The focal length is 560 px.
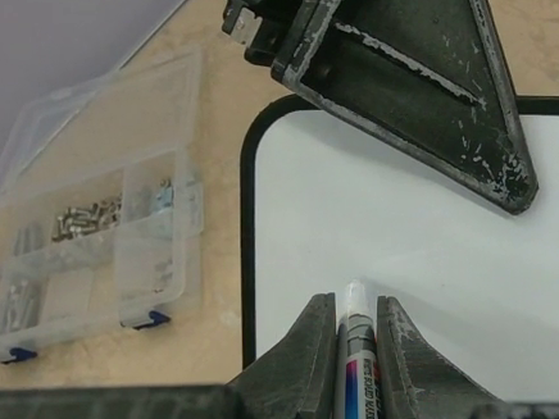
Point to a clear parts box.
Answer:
[82, 260]

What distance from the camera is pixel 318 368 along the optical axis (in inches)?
3.68

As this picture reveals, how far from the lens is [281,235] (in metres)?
0.189

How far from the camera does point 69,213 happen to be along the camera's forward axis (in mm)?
505

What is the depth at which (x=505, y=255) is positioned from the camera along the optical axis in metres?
0.161

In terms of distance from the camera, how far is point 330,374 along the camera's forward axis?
0.096 m

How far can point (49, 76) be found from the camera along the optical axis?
617 mm

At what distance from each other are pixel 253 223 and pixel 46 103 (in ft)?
1.533

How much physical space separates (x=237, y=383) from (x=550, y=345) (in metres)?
0.109

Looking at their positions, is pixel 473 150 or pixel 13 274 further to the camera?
pixel 13 274

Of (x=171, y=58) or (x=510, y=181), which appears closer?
(x=510, y=181)

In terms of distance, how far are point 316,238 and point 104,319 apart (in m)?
0.275

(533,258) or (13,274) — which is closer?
(533,258)

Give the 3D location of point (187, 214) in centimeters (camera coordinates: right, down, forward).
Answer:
(-6.7, 0.4, 43.4)

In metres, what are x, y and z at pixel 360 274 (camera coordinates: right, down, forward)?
(0.026, 0.021, 0.176)

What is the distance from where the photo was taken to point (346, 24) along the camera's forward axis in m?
0.156

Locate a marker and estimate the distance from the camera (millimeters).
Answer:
[357, 406], 97 millimeters

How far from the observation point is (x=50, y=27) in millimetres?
597
